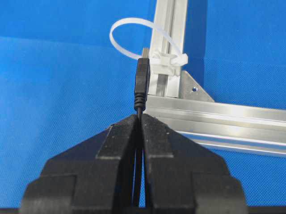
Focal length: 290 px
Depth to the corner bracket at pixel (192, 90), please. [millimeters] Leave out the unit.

234

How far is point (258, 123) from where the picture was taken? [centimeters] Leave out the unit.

21.6

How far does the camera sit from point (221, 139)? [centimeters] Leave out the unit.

21.2

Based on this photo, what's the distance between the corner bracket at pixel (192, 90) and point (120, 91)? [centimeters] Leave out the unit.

6.7

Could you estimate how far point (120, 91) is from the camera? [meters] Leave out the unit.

0.262

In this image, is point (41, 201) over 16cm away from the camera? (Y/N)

N.

